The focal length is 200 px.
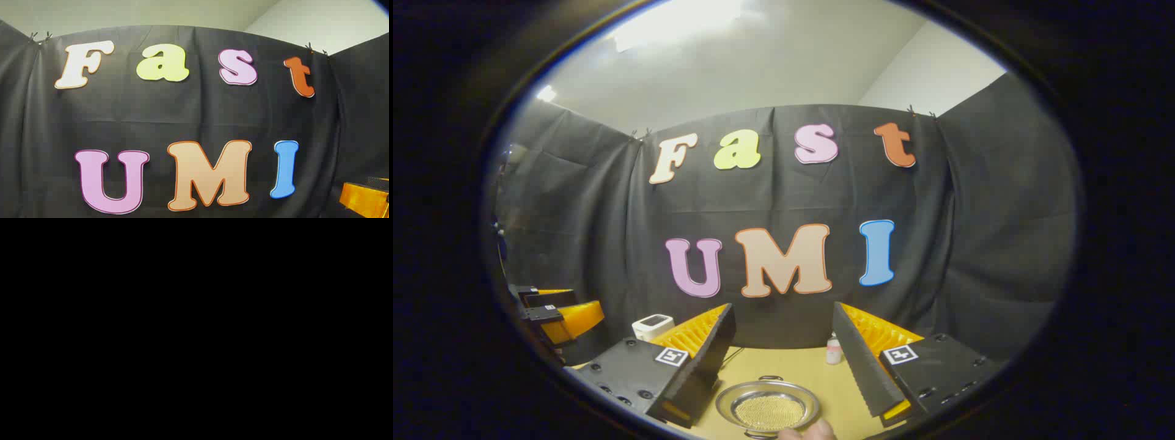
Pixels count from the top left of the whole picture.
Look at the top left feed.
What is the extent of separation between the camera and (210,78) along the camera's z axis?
862 millimetres

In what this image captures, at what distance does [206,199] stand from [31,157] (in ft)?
2.620

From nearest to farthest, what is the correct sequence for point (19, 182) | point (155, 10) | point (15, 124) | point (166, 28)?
1. point (19, 182)
2. point (15, 124)
3. point (166, 28)
4. point (155, 10)

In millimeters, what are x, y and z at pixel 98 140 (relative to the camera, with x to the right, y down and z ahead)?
(-377, 132, 694)

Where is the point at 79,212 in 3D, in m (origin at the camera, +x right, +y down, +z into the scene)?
(-0.460, 0.470, 0.581)

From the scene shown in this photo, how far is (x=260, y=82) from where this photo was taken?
0.904 m

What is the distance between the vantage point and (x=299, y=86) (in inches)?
36.67

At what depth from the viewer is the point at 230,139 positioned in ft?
2.576

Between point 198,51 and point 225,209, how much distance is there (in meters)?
0.808

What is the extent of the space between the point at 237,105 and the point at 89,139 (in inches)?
25.34

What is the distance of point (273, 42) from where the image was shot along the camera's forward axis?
3.333ft

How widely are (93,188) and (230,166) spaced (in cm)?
56.4

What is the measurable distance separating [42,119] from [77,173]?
0.332 meters

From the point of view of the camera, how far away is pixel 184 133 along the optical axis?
0.762 m

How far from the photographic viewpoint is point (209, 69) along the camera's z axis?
2.877ft

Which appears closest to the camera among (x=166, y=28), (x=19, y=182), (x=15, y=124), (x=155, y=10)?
(x=19, y=182)

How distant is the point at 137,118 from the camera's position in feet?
2.459

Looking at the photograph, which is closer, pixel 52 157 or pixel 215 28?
pixel 52 157

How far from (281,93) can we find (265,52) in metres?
0.268

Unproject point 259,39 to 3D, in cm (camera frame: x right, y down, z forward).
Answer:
(38.3, -46.0, 100.5)

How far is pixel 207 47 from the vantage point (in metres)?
0.920

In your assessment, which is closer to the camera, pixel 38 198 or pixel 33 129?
pixel 38 198
